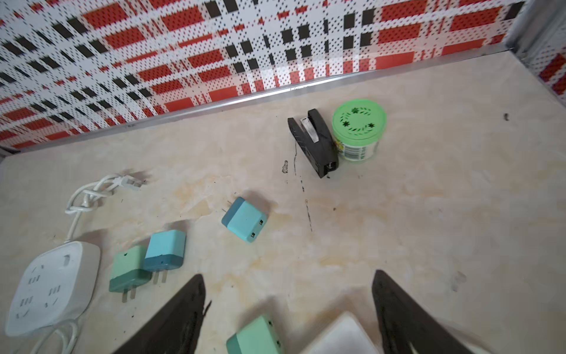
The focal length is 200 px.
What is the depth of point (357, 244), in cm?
23.7
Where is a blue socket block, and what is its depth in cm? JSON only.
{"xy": [244, 220], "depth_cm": 25.5}
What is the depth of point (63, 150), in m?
0.46
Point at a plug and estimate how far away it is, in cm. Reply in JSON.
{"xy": [256, 339], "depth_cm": 19.3}
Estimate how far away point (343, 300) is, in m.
0.21
